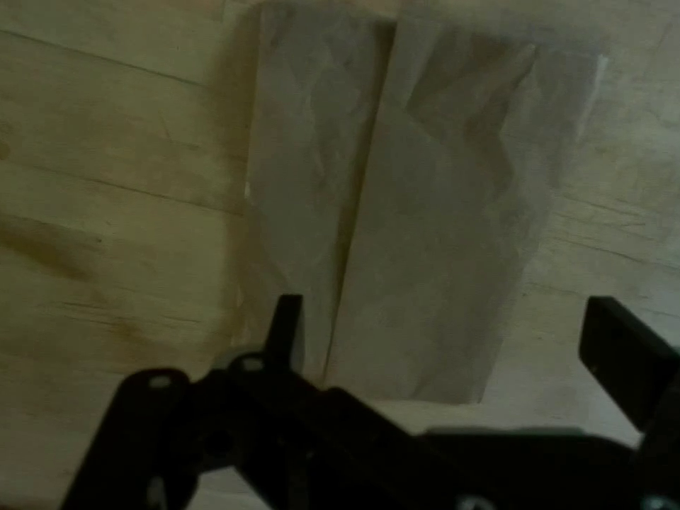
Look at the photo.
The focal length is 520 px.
the spot at (x=451, y=433) camera distance: 98mm.
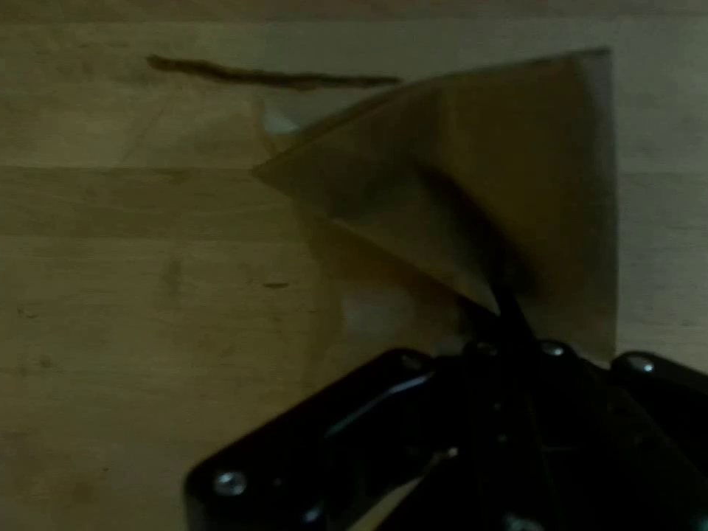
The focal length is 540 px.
the spot at (x=94, y=205) camera distance: 188mm.
